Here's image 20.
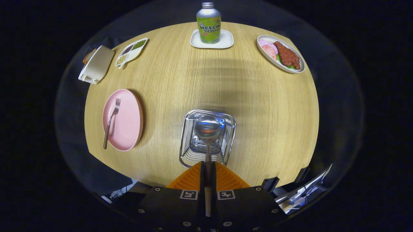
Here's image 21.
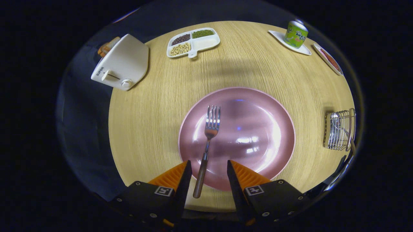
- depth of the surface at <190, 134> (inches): 7.3
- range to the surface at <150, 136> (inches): 8.9
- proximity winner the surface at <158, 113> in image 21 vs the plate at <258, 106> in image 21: plate at <258, 106> in image 21
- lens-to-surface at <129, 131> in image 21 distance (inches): 9.6
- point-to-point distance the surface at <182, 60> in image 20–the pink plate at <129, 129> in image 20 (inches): 10.8
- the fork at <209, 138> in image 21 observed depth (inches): 7.3
